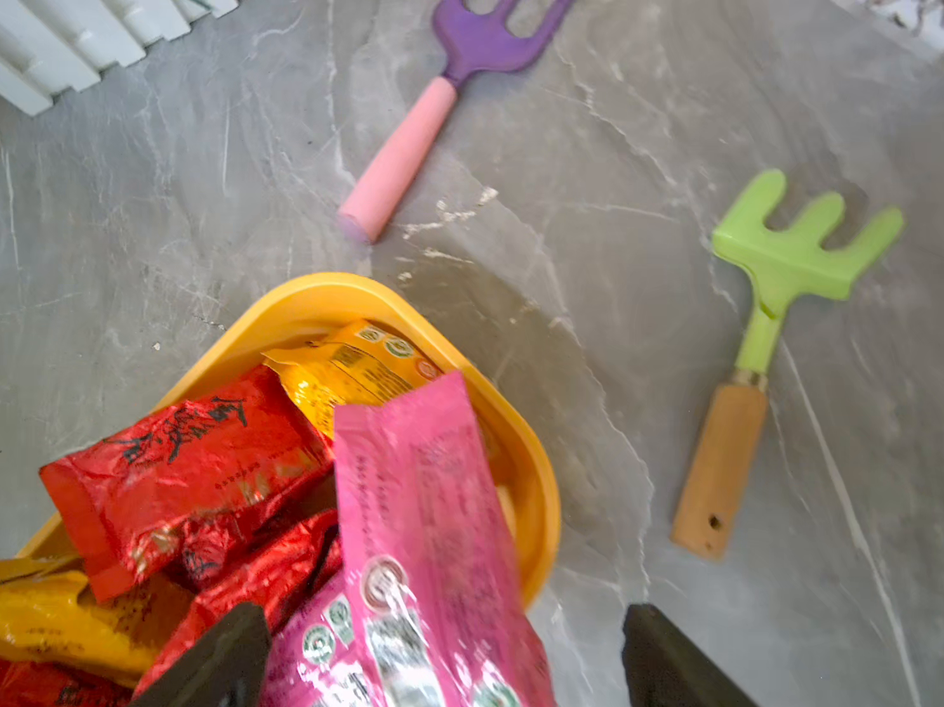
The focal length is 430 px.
The pink sachet near (454, 656), when compared with the red sachet near (171, 492) in the photo, sits on the right.
Considering only the image's vertical axis, the way the red sachet near (171, 492) lies from the pink sachet near (454, 656) is up.
